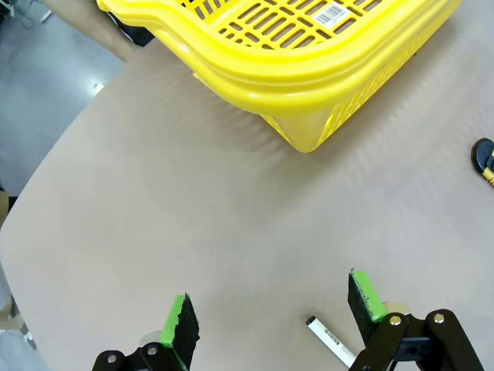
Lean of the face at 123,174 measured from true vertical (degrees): 90°
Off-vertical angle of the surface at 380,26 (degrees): 83°
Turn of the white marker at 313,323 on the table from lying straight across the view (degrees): 48°
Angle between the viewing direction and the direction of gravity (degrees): 15°
